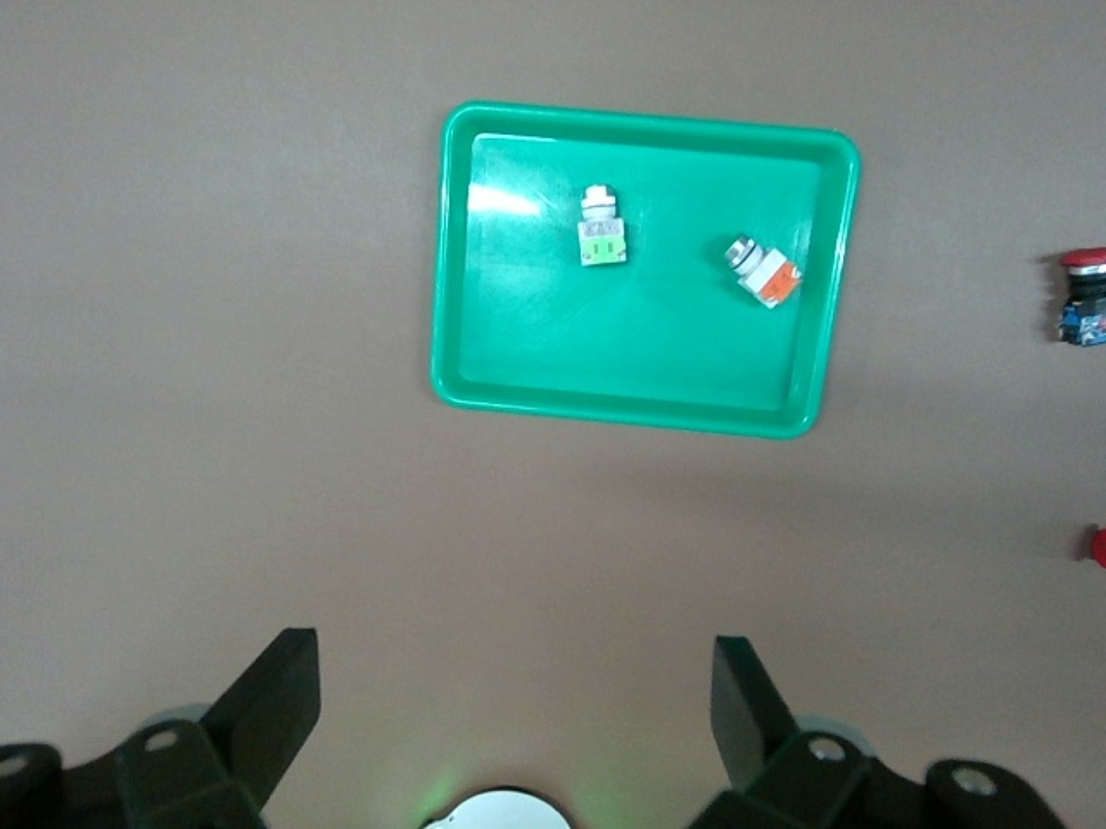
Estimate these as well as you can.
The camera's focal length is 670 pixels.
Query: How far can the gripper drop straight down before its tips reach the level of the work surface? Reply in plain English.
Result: I'd estimate 45.3 centimetres.
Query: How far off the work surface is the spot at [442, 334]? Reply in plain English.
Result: Its height is 1.7 centimetres.
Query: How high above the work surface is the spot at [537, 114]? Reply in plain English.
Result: It's 1.7 centimetres up.
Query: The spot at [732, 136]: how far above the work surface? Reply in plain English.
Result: Its height is 1.8 centimetres.
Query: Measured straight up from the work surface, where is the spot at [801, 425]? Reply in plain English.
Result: Its height is 2.6 centimetres.
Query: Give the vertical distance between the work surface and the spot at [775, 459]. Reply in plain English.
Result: Its height is 0.0 centimetres.
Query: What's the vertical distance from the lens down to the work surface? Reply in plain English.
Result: It's 59.8 centimetres up.
